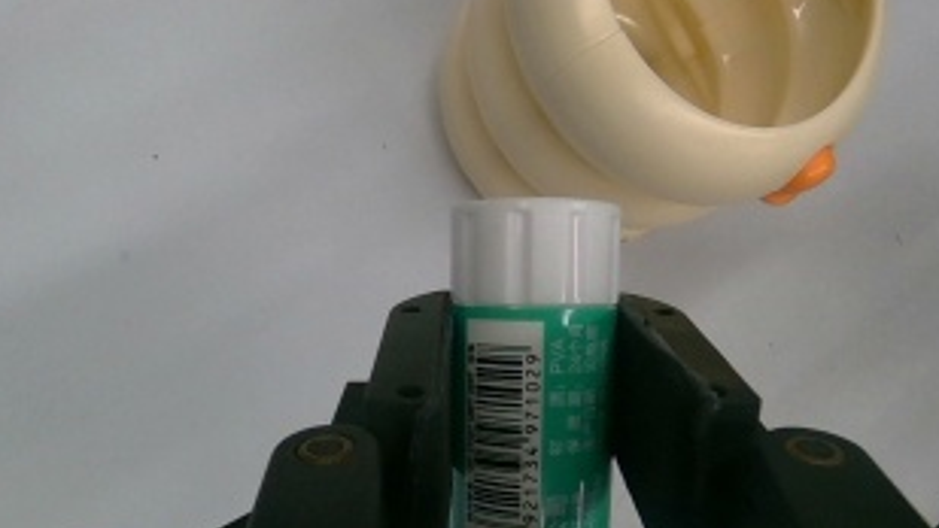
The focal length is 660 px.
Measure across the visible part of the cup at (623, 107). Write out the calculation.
Actual span ~ 12.2 cm
Edges: (439, 107), (861, 107)
Span in the image = 861 - 439 = 422 px
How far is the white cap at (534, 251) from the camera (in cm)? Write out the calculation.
Actual span ~ 1.3 cm
Edges: (534, 198), (534, 301)
Span in the image = 301 - 198 = 103 px
Distance from the camera = focal length * actual span / span in the image = 660 * 1.3 / 103 = 8.3 cm
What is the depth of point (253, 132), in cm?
21.1
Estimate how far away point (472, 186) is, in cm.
23.3
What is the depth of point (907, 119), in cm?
29.9
